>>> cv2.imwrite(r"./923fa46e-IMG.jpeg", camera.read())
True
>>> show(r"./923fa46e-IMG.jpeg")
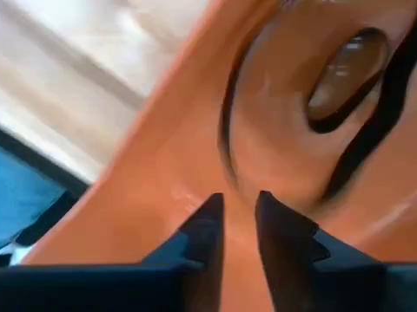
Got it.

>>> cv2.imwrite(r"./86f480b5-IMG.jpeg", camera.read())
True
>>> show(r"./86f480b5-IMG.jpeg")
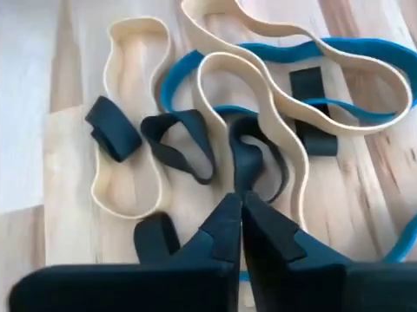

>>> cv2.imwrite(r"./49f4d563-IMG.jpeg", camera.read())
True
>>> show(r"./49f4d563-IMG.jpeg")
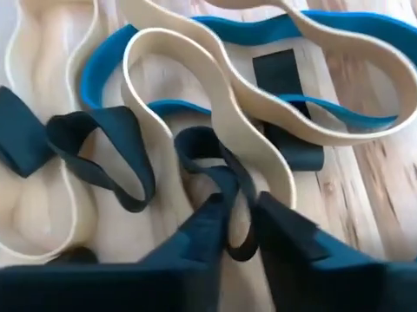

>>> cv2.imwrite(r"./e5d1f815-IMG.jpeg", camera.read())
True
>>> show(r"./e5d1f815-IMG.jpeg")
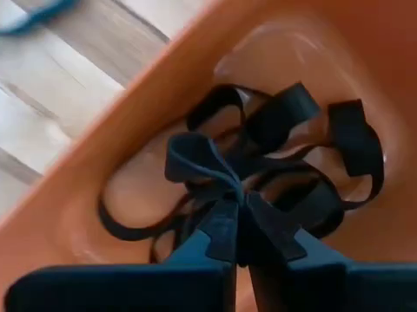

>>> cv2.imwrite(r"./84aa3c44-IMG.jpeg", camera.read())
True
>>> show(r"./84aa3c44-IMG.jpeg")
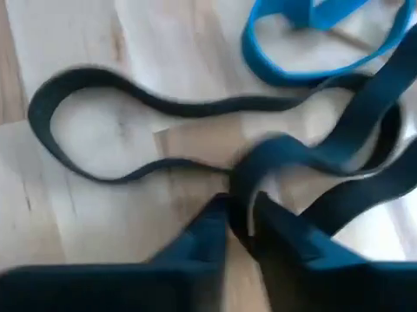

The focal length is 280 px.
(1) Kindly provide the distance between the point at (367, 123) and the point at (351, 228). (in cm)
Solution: 4.7
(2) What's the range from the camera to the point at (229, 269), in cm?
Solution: 11.2
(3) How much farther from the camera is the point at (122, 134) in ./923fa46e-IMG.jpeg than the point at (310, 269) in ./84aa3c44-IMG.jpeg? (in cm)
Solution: 14.3
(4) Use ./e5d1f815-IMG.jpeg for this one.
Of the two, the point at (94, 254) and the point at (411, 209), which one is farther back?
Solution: point at (94, 254)
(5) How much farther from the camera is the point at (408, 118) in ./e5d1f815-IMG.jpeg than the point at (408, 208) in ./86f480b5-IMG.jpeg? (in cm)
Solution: 3.5
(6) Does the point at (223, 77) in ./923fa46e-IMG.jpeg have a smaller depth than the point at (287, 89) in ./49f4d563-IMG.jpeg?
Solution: No
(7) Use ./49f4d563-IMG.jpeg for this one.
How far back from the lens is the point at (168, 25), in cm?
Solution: 11.8
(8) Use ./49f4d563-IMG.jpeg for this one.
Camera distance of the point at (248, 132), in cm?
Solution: 10.8
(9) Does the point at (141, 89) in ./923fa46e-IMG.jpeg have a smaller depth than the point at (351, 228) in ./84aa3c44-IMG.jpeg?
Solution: No
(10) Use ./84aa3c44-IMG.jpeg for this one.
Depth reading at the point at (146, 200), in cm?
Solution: 11.3
